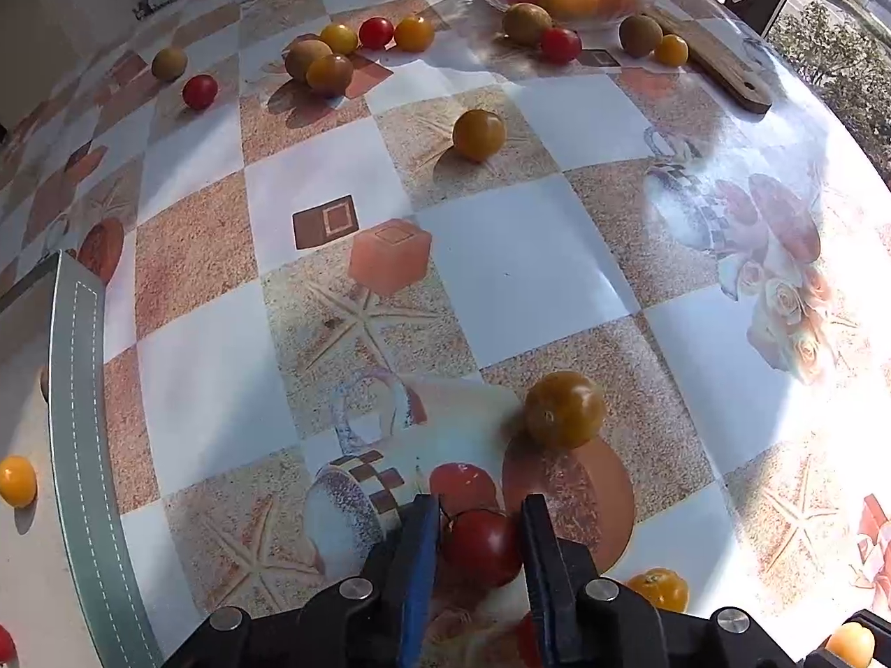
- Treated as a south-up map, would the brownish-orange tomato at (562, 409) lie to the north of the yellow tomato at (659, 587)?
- No.
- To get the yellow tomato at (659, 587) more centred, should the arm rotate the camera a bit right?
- Yes.
